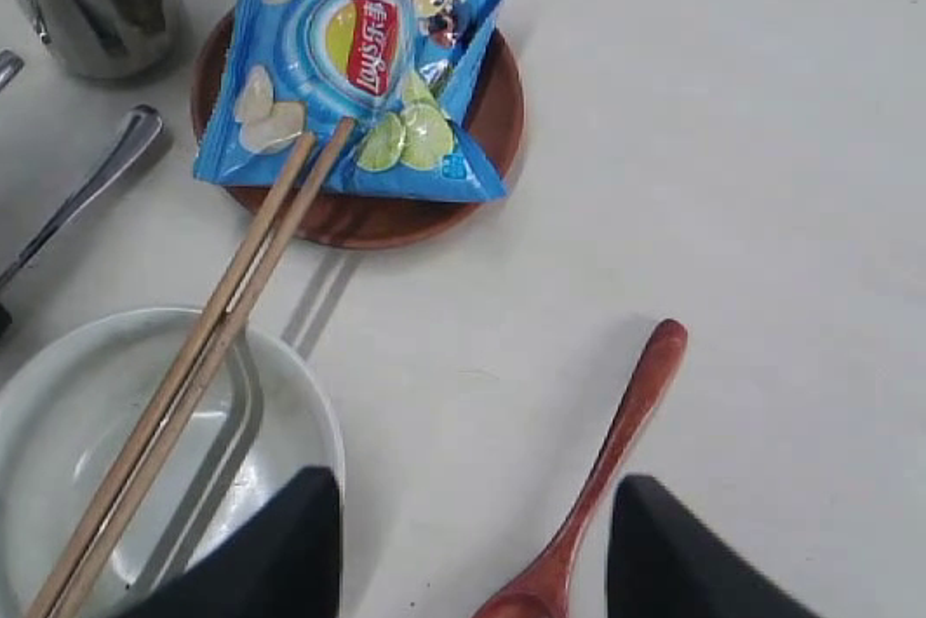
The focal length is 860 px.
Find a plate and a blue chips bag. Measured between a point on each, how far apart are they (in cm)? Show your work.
Plate: at (350, 221), depth ≈ 37.6 cm
Blue chips bag: at (375, 39), depth ≈ 36.4 cm
Difference in the image plane ≈ 7.7 cm
Depth difference = 37.6 - 36.4 = 1.2 cm
Distance = √(difference in the image plane² + depth difference²) = √(7.7² + 1.2²) = 7.8 cm
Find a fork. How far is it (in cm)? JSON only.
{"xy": [141, 133], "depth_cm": 39.8}
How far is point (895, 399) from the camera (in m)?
0.375
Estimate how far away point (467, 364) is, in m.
0.370
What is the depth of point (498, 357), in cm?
37.1
